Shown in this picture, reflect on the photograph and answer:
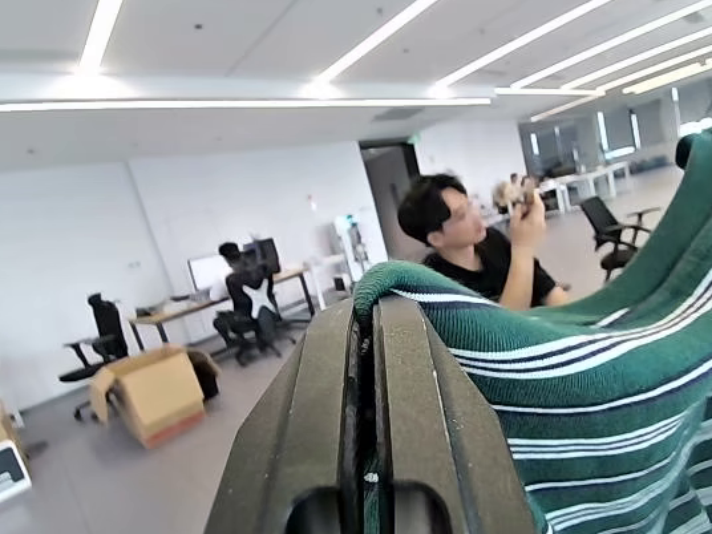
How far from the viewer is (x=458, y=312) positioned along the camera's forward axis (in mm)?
98

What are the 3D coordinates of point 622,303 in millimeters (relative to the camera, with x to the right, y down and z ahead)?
(97, 14, 150)

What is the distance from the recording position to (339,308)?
0.09 m

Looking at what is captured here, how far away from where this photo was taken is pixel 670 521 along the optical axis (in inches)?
6.91

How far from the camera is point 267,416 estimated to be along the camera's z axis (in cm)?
6.3

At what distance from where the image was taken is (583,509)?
0.12 m

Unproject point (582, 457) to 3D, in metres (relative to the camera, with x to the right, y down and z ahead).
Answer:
(0.063, 0.053, 0.112)

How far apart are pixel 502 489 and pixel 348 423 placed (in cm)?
2.3

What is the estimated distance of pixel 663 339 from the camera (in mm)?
124

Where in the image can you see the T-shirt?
(621, 388)

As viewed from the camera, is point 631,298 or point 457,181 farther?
point 457,181

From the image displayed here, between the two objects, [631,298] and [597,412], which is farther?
[631,298]

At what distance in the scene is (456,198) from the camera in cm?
99.5

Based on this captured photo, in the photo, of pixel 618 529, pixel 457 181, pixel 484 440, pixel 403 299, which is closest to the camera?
pixel 484 440

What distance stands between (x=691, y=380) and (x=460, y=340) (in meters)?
0.08

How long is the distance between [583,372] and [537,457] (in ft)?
0.09

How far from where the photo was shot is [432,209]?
3.250 feet
